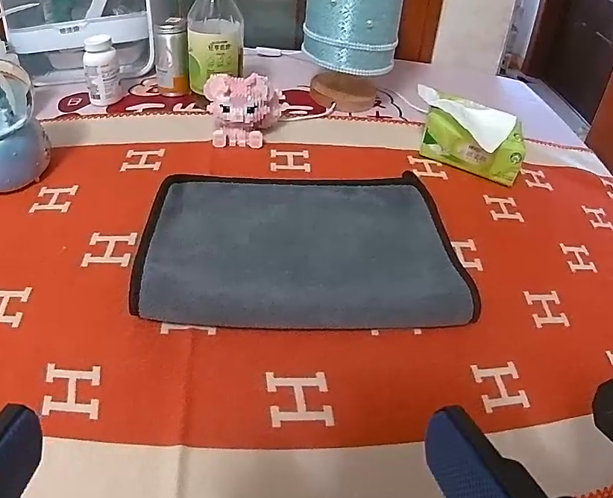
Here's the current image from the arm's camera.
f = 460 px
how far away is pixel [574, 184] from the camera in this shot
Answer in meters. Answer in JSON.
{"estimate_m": 0.601}
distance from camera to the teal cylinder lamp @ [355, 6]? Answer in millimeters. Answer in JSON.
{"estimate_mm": 525}
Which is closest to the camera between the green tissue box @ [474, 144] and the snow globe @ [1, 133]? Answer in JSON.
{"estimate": "snow globe"}
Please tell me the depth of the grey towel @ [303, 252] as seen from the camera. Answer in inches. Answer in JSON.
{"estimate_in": 16.5}
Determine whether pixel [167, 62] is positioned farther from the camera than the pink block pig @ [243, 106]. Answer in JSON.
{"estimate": true}
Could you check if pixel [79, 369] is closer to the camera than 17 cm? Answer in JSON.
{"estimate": false}
